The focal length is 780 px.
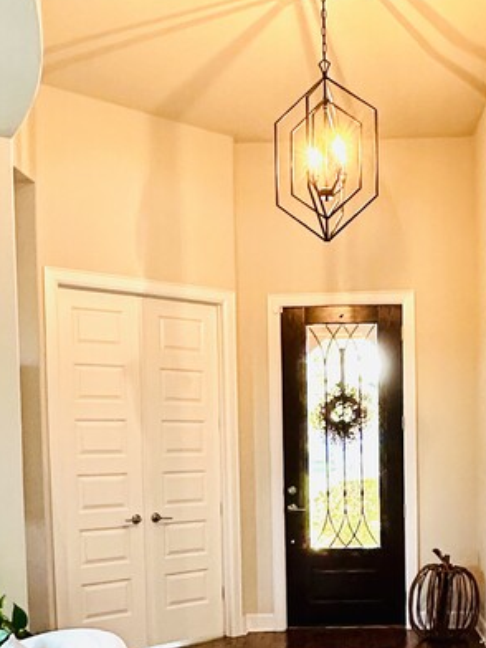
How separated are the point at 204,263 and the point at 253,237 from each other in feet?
1.55

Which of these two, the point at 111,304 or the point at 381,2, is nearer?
the point at 381,2

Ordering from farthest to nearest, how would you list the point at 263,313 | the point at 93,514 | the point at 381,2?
1. the point at 263,313
2. the point at 93,514
3. the point at 381,2

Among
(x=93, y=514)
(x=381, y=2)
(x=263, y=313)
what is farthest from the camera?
(x=263, y=313)

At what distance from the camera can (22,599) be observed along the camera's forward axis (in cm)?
347

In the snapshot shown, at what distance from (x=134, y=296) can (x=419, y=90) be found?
6.93 ft

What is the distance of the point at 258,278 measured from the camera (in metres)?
5.61

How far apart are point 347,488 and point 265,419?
762 millimetres

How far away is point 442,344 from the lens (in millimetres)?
5381

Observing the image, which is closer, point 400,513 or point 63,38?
point 63,38

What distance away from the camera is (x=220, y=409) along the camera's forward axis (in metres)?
5.33

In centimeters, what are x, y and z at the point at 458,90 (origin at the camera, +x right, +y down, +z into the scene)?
(129, -136, 485)

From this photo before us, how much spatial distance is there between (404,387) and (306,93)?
6.56 feet

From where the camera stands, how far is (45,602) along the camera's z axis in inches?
175

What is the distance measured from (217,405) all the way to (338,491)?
40.9 inches

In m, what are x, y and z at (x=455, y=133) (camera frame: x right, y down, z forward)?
(1.45, -1.27, 5.49)

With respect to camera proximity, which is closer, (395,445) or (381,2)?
(381,2)

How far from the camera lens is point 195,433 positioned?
5220 millimetres

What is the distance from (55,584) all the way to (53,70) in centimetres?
284

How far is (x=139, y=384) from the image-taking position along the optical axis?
5029mm

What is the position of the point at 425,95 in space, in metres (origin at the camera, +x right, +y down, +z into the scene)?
(1.12, -1.35, 4.94)

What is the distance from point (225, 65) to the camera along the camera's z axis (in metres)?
4.64

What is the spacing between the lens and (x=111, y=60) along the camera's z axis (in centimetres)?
461
